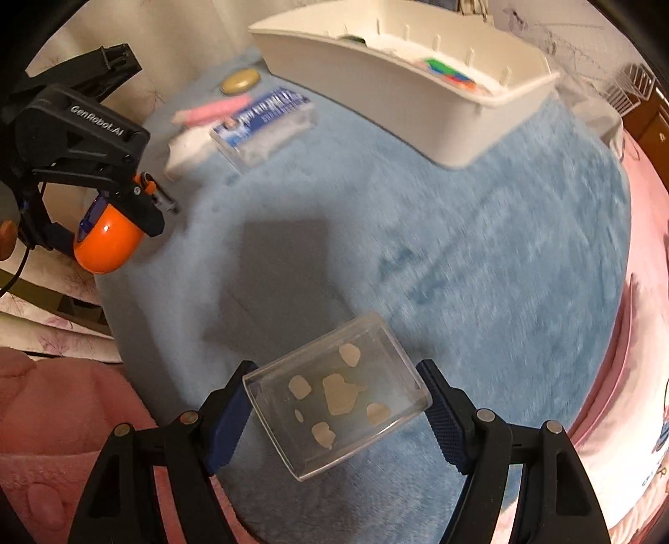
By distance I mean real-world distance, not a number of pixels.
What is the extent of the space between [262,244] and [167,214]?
0.119 m

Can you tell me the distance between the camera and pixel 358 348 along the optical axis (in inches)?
4.15

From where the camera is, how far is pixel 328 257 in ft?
0.573

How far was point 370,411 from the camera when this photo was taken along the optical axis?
0.094 m

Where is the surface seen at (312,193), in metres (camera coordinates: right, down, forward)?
(-0.020, -0.080, 0.189)

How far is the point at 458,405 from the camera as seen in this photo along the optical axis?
80mm

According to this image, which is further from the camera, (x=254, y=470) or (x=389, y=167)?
(x=389, y=167)

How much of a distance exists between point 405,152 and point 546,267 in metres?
0.152

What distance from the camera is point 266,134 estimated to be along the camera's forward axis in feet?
0.568

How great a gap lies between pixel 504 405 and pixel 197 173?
33.0 centimetres

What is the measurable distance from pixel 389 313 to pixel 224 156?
0.705ft

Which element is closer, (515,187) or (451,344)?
(451,344)

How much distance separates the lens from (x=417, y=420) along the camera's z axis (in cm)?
14.4

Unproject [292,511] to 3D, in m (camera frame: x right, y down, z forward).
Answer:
(-0.032, 0.153, 0.134)

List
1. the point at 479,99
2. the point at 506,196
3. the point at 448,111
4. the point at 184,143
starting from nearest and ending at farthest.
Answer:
the point at 479,99
the point at 448,111
the point at 506,196
the point at 184,143

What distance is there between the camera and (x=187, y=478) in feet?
0.153

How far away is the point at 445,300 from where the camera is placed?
0.160m
